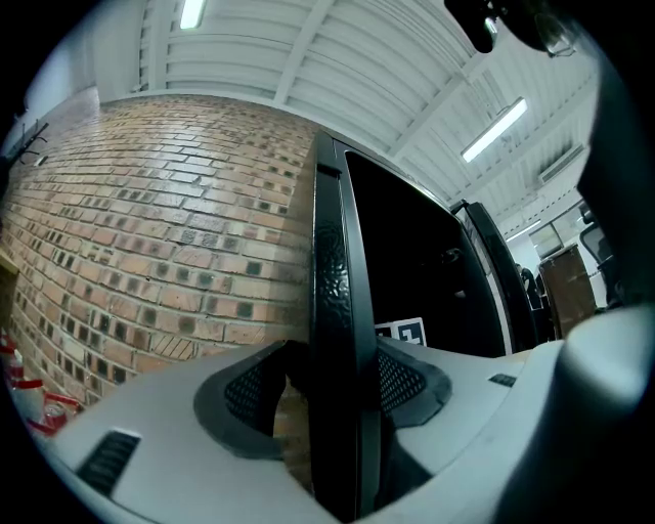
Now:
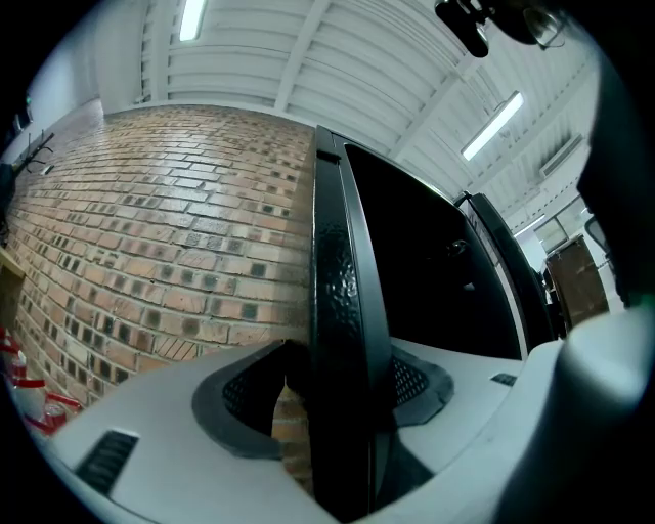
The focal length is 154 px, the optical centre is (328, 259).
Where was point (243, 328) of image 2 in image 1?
[238, 326]
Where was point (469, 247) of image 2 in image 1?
[462, 255]
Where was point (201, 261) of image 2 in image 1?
[196, 259]
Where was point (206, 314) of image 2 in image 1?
[202, 312]
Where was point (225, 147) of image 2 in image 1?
[223, 140]
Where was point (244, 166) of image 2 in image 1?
[241, 160]
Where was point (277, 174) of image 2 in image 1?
[275, 169]
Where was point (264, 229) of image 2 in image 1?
[260, 227]
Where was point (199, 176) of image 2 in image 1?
[195, 170]
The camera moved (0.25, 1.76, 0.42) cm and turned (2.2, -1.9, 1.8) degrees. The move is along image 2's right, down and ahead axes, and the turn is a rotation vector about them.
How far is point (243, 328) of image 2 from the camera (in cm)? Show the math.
Same point in image 1: (238, 326)
Lens distortion: too large to triangulate
Depth ~ 32.9 cm
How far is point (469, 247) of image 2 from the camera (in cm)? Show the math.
Same point in image 1: (462, 255)
Lens distortion: too large to triangulate
Depth ~ 25.4 cm
